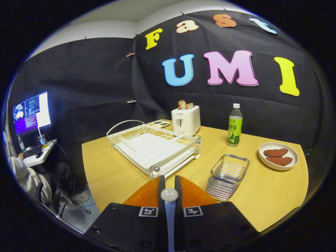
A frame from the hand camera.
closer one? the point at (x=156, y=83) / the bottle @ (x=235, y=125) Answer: the bottle @ (x=235, y=125)
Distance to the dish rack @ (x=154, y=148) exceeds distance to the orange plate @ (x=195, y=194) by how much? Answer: 15.8 in
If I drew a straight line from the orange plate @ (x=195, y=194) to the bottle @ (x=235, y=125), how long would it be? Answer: 16.5 in
